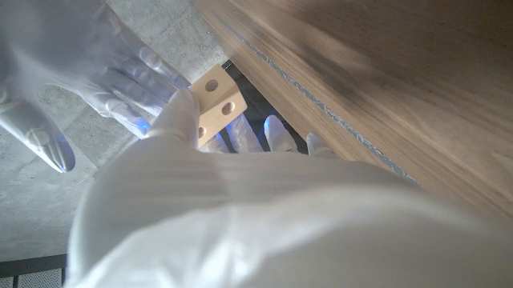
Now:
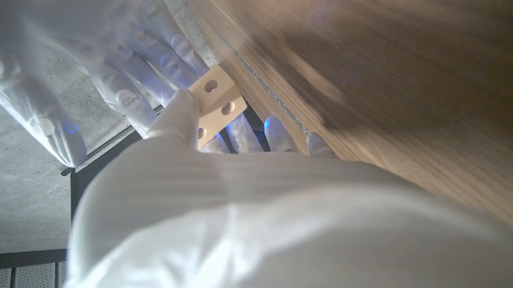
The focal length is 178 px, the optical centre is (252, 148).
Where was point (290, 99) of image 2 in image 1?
[309, 79]
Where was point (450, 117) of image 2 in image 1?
[510, 55]
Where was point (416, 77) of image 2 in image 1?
[465, 17]
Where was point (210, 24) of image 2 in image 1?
[218, 18]
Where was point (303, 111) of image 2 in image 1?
[324, 89]
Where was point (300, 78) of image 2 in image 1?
[320, 53]
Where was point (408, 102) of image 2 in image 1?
[454, 49]
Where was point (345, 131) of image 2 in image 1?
[375, 101]
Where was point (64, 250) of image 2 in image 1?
hidden
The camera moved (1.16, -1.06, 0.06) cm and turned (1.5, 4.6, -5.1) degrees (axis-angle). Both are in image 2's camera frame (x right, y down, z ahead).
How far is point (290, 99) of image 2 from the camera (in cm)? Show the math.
Same point in image 1: (309, 79)
Lens distortion: small, but non-square pixels can throw off triangulation
Depth ~ 25.3 cm
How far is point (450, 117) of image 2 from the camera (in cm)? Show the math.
Same point in image 1: (510, 55)
Lens distortion: small, but non-square pixels can throw off triangulation
Depth ~ 8.2 cm
